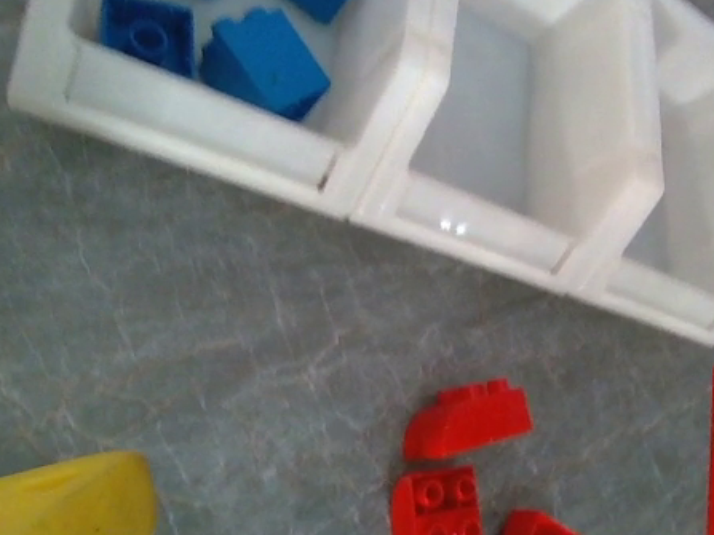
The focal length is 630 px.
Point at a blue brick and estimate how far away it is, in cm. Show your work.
Pixel: (265, 59)
Opposite edges: (213, 34), (329, 84)
Size in pixels = √((329 − 213)² + (84 − 34)²) = 126 px
True size ≈ 4.8 cm
Distance from the camera = focal length × true size / size in pixels = 630 × 4.8 / 126 = 24.0 cm
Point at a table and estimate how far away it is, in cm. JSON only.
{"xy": [186, 296], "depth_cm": 23.7}
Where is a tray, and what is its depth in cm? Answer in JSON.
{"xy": [428, 56], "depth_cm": 23.4}
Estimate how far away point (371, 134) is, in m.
0.24
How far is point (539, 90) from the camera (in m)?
0.37
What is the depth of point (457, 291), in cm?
30.9
